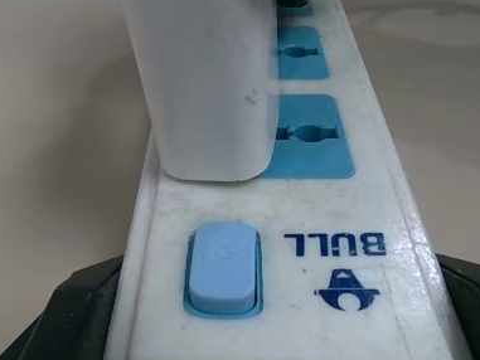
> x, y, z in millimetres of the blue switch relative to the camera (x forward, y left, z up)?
(82, 0, -6)
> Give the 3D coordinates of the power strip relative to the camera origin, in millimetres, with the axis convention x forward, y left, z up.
(80, -10, -12)
